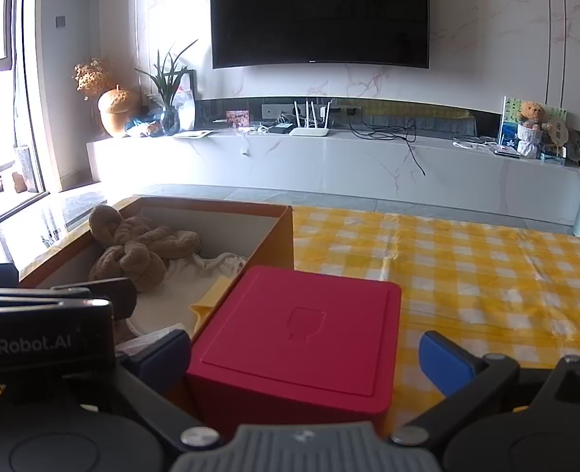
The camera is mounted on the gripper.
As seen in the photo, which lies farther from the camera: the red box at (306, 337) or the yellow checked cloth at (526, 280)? The yellow checked cloth.
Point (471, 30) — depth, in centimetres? 146.1 centimetres.
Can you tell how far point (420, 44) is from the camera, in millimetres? 1505 millimetres.
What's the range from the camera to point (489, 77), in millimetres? 1542 millimetres.
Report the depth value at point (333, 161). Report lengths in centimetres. 177.8 centimetres.
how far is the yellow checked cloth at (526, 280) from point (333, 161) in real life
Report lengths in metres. 1.426 metres.
